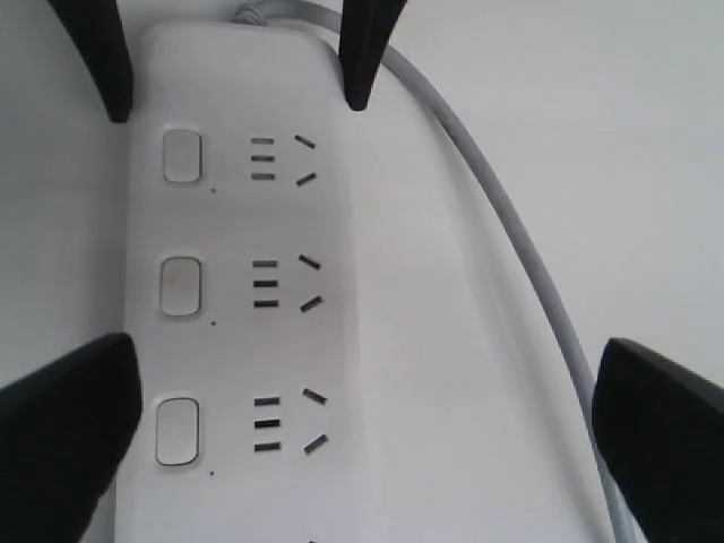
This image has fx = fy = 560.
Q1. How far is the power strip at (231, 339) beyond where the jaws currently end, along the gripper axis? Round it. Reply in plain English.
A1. Close to 5 centimetres.

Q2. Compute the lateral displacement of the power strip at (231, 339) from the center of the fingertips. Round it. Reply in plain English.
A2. Close to 4 centimetres left.

